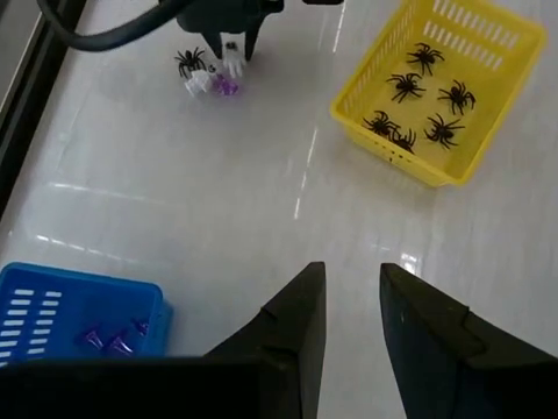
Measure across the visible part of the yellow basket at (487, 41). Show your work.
Actual size ~ 11.2 cm
Edge pixels: (375, 42), (504, 117)
Size in pixels = sqrt((504 - 375)**2 + (117 - 42)**2) = 149 px
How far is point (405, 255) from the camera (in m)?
0.307
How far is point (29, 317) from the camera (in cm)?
26.9
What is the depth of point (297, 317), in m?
0.072
